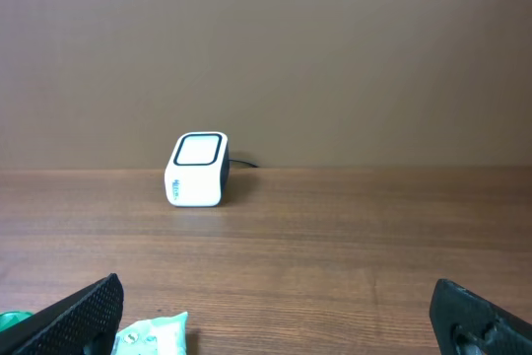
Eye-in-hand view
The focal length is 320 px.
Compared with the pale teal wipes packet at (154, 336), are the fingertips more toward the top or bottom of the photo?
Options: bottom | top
top
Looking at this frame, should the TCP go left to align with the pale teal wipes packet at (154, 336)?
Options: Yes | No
Yes
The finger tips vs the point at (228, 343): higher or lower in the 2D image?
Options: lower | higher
higher
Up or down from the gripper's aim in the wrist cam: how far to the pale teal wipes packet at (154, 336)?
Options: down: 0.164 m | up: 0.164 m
down: 0.164 m
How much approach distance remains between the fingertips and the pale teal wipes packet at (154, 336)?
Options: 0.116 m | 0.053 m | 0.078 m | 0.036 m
0.116 m
